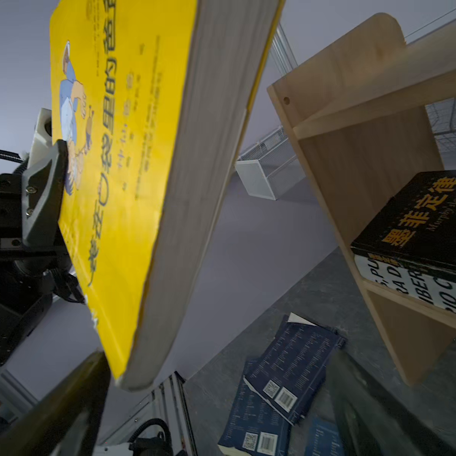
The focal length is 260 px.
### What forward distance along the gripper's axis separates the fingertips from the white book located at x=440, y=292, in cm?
13.3 cm

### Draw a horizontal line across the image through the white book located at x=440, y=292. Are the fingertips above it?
no

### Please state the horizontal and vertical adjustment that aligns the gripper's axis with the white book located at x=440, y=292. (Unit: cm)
right by 22.5 cm; down by 8.8 cm

